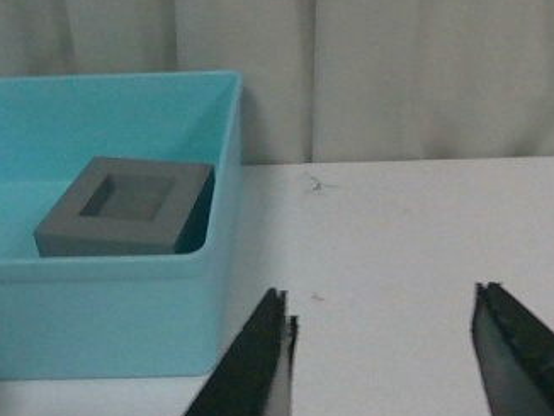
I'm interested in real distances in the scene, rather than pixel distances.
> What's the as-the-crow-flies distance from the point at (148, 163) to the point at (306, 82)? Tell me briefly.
Roughly 6.7 inches in a straight line.
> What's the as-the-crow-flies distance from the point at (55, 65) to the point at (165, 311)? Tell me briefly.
Roughly 11.3 inches in a straight line.
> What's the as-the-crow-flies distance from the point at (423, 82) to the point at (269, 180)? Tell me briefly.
Roughly 6.3 inches in a straight line.
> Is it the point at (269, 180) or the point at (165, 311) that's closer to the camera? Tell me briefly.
The point at (165, 311).
